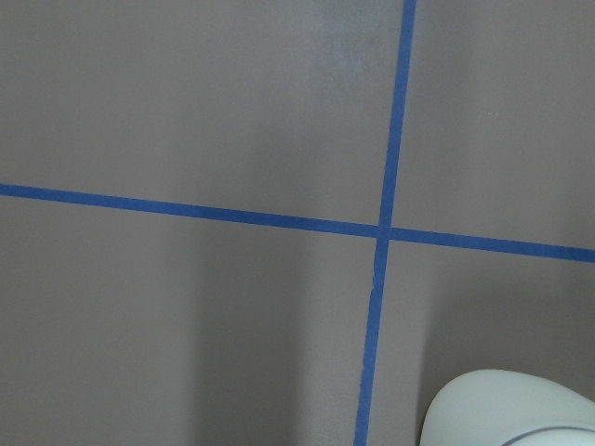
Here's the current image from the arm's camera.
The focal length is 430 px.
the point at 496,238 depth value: 13.4 in.
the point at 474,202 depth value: 13.5 in.
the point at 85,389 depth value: 14.3 in.
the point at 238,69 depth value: 14.2 in.
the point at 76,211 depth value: 14.5 in.
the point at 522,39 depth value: 13.5 in.
